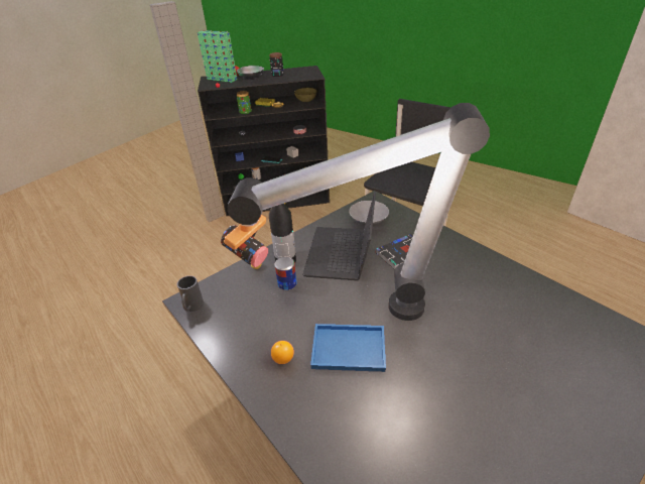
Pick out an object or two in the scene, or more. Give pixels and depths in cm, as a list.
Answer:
- laptop (340, 251): 172.6 cm
- jar (248, 249): 131.6 cm
- mug (189, 294): 146.1 cm
- tray (349, 348): 134.4 cm

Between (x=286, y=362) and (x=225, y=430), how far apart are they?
0.724 metres

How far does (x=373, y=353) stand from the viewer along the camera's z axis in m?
1.324

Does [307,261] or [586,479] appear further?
[307,261]

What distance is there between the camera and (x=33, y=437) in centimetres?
179.3

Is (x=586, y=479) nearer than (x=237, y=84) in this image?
Yes

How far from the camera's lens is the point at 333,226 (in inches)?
74.56

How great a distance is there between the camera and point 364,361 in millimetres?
1301

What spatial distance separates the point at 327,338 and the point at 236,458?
0.734 meters

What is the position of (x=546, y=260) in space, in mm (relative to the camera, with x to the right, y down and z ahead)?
(1385, 115, 2544)

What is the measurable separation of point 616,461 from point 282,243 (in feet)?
3.912

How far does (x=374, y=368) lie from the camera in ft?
4.148

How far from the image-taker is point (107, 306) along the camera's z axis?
2408 millimetres

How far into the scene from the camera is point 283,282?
1548 millimetres

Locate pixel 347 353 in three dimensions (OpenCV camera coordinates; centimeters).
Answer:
(8.0, 35.9, 132.8)

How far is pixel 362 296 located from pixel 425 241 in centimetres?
38.8

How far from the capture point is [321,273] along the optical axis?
1.623 metres

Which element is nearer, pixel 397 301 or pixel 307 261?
pixel 397 301
